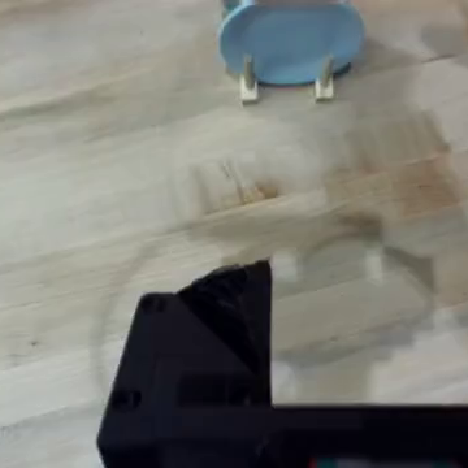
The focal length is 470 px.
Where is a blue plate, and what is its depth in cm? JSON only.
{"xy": [289, 34], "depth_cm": 36.9}
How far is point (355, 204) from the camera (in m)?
0.440
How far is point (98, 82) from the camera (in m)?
0.439
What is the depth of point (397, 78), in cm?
44.4
